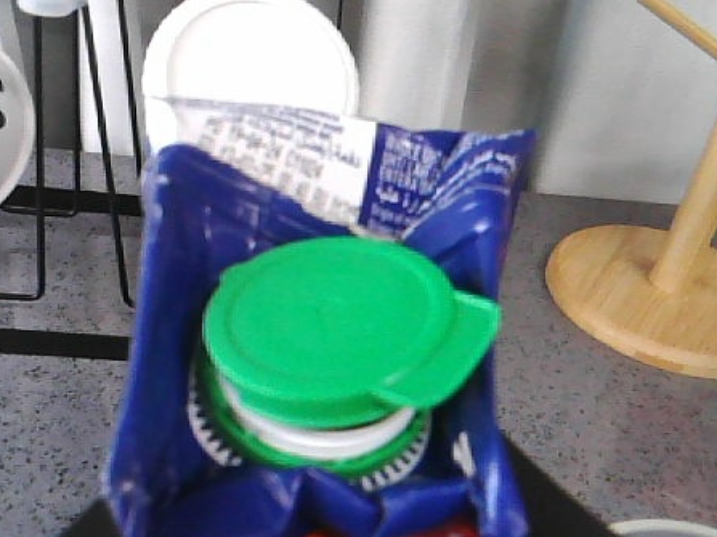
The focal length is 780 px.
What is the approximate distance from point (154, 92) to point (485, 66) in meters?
0.305

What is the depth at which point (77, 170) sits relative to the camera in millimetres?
448

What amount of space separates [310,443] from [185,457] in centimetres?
1.4

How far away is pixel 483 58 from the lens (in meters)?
0.515

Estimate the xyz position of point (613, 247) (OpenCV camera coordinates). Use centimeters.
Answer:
(15.4, -1.3, 48.0)

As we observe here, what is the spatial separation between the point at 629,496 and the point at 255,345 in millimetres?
292

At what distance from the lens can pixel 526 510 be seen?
8.6cm

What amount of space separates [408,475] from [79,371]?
296 mm

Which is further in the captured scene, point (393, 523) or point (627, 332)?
point (627, 332)

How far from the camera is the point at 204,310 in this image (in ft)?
0.312

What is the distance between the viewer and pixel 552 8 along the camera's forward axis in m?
0.522

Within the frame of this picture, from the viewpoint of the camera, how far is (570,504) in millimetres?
89

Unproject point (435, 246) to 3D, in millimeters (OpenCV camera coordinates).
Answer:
(10, -3, 104)

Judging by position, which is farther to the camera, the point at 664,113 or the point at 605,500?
the point at 664,113

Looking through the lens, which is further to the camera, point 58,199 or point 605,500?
point 58,199

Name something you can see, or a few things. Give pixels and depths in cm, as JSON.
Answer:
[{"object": "milk", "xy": [326, 340], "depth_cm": 8.6}]

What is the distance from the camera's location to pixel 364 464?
0.286 feet

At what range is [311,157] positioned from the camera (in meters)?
0.108
